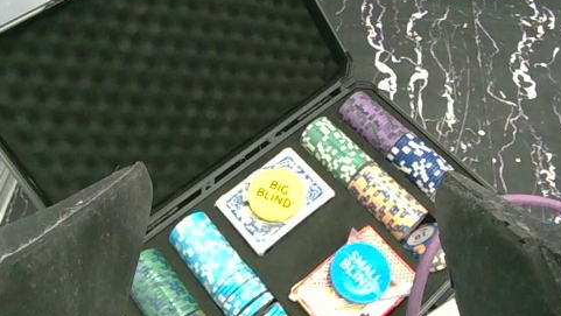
- Robot, is the yellow Big Blind button at x=277, y=192 under 60 cm from your finger tips? True or false?
- true
- How far are the fingers' ends from the blue button at x=359, y=265? In cm, please. Tell me briefly.
- Estimated at 28.7 cm.
